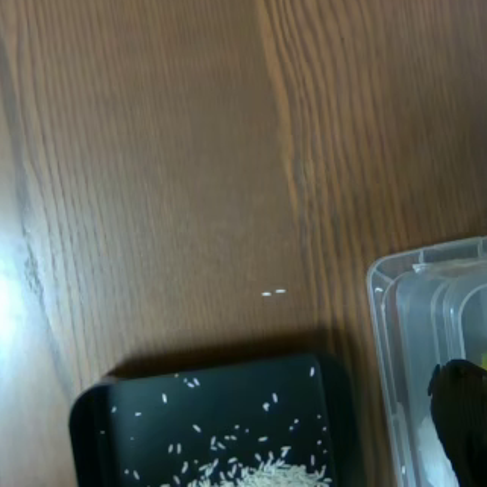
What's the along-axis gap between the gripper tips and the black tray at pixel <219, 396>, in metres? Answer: 0.194 m.
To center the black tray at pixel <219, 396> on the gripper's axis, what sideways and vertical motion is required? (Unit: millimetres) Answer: Right 18 mm, then down 205 mm.
